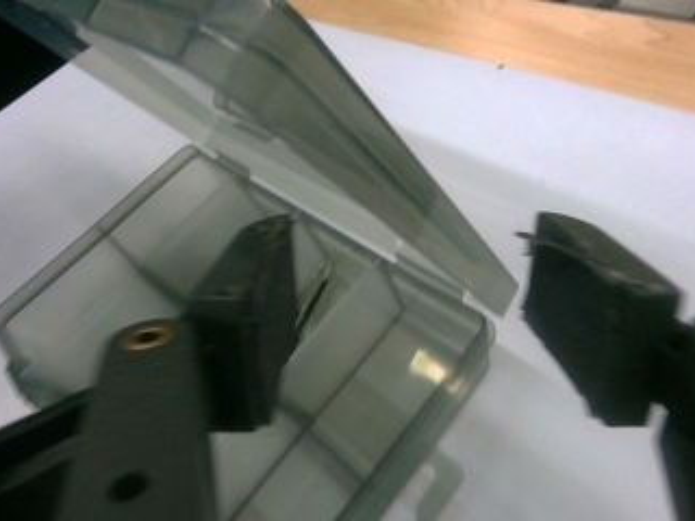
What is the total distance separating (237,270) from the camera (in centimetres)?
8.3

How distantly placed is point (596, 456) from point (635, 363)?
0.355ft

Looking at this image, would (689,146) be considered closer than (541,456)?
No

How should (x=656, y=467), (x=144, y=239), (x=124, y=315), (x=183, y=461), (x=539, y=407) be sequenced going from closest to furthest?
(x=183, y=461) → (x=656, y=467) → (x=539, y=407) → (x=124, y=315) → (x=144, y=239)

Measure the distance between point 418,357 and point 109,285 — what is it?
17.5 cm

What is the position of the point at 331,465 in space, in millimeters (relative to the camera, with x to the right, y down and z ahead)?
(-6, 80, 186)

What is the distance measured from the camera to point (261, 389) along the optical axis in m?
0.076

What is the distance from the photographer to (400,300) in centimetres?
20.7

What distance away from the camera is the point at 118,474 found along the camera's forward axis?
52 millimetres

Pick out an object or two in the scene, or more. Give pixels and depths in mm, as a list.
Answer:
- box (83, 294): 258 mm

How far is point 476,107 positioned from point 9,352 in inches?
10.47

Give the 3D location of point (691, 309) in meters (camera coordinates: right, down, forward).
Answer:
(0.133, 0.019, 0.173)

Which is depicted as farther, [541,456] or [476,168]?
[476,168]

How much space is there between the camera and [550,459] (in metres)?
0.163

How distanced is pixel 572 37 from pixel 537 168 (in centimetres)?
14.5

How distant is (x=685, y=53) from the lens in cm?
27.4

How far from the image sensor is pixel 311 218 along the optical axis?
21.3 cm

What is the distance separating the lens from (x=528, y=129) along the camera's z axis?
25.0 centimetres
